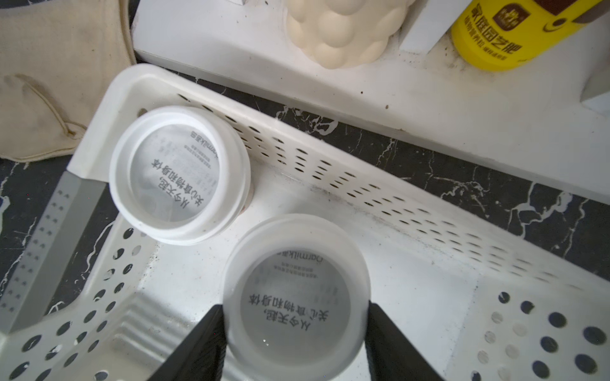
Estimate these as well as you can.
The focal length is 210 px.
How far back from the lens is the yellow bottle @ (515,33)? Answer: 0.139 m.
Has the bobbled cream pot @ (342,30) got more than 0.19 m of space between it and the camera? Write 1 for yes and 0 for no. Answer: 0
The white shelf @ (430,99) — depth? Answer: 0.179 m.
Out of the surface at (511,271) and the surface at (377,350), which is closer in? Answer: The surface at (377,350).
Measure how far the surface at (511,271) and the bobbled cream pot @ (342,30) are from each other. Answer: 0.188 m.
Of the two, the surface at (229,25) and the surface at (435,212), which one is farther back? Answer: The surface at (229,25).
